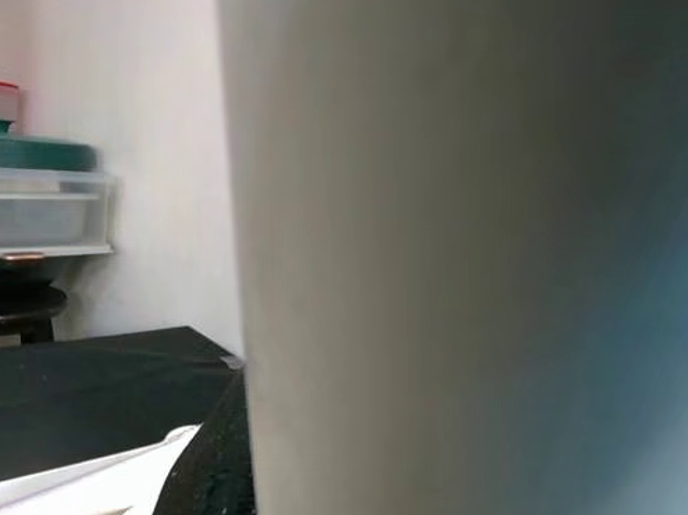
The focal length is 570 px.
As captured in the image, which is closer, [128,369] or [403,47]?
[403,47]

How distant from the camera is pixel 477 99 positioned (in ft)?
0.153

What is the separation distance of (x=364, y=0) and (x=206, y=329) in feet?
2.867

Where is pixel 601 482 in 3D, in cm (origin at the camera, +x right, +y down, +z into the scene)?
(2.5, 2.2, 5.3)

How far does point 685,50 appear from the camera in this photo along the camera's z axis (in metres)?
0.044

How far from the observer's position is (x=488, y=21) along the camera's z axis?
0.151ft

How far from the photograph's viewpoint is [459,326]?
5.0 cm

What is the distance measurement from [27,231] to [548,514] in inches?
40.75

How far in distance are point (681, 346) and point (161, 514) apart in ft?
0.195

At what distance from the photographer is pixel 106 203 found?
40.12 inches

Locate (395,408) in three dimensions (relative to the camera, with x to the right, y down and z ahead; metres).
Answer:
(0.005, 0.014, 0.053)

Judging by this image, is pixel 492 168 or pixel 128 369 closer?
pixel 492 168

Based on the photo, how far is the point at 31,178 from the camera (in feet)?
3.070

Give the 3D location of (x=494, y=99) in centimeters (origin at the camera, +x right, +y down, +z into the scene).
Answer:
(1.2, -1.3, 4.6)

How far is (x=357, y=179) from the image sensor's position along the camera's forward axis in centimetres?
5.2

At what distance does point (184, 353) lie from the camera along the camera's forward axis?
0.814 meters

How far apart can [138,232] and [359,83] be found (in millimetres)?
999

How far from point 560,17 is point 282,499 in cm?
5.3

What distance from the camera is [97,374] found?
0.745 meters

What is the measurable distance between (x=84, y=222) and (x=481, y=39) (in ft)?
3.472
